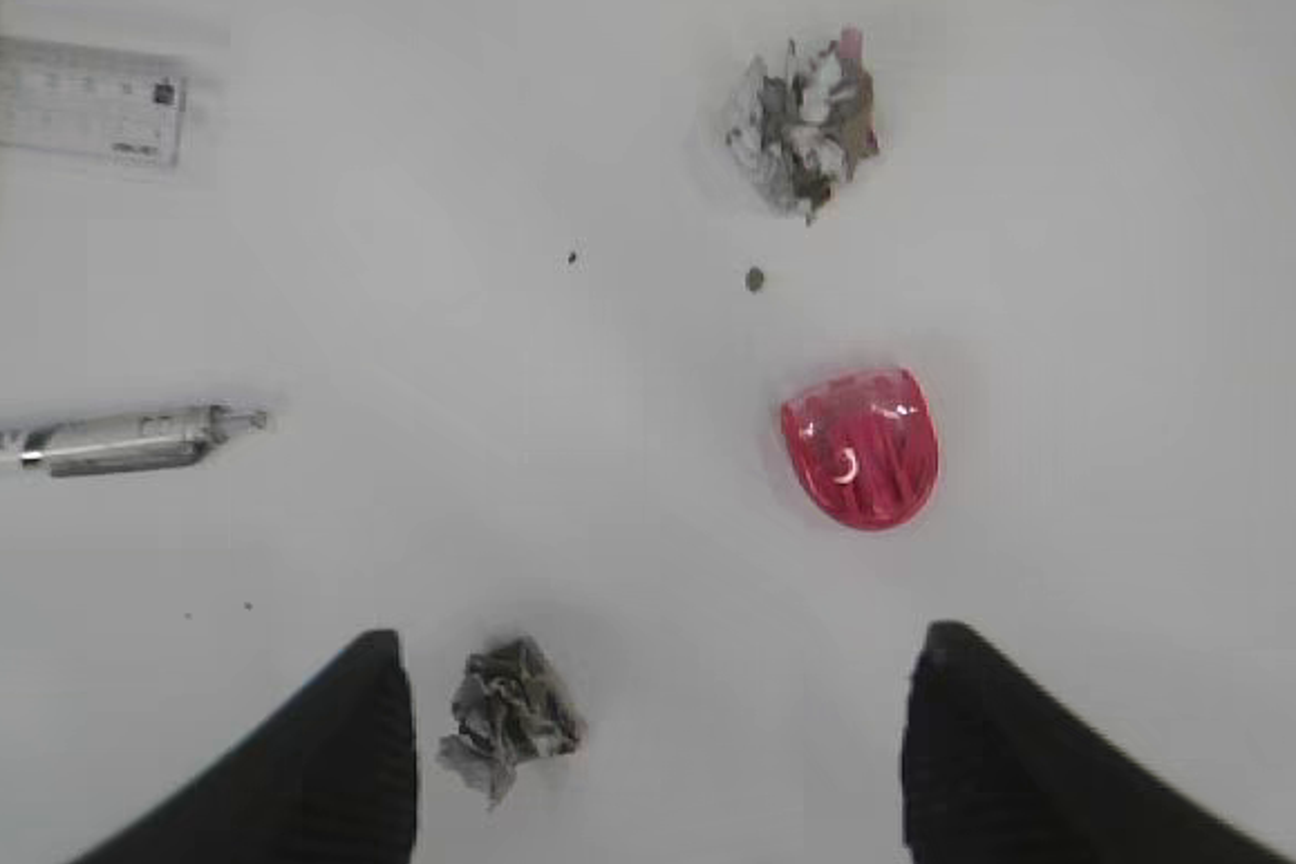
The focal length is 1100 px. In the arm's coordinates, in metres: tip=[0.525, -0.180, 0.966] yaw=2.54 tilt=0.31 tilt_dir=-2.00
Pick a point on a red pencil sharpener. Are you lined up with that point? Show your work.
Red pencil sharpener: at (862, 437)
Where the gripper would land: (676, 439)
Error right in the picture ≈ 0.049 m
Error up in the picture ≈ 0.003 m
Picture right, in the arm's axes = (cos(yaw), sin(yaw)) = (cos(2.54), sin(2.54)) = (-0.824, 0.566)
Picture up, in the arm's axes = (-sin(yaw), cos(yaw)) = (-0.566, -0.824)
Move = error right * picture right + error up * picture up = 0.049 * (-0.824, 0.566) + 0.003 * (-0.566, -0.824) = (-0.042, 0.025) m
Target = tip + move = (0.525, -0.180) + (-0.042, 0.025) = (0.483, -0.155) m
Distance to move = sqrt((-0.042)^2 + 0.025^2) = 0.049 m
Lined up (within 0.02 m)? 0.049 >= 0.02, so no
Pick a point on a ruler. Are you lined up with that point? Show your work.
Ruler: at (61, 99)
Where the gripper would land: (676, 439)
Error right in the picture ≈ -0.166 m
Error up in the picture ≈ 0.091 m
Picture right, in the arm's axes = (cos(yaw), sin(yaw)) = (cos(2.54), sin(2.54)) = (-0.824, 0.566)
Picture up, in the arm's axes = (-sin(yaw), cos(yaw)) = (-0.566, -0.824)
Move = error right * picture right + error up * picture up = -0.166 * (-0.824, 0.566) + 0.091 * (-0.566, -0.824) = (0.085, -0.169) m
Target = tip + move = (0.525, -0.180) + (0.085, -0.169) = (0.610, -0.349) m
Distance to move = sqrt(0.085^2 + (-0.169)^2) = 0.189 m
Lined up (within 0.02 m)? 0.189 >= 0.02, so no
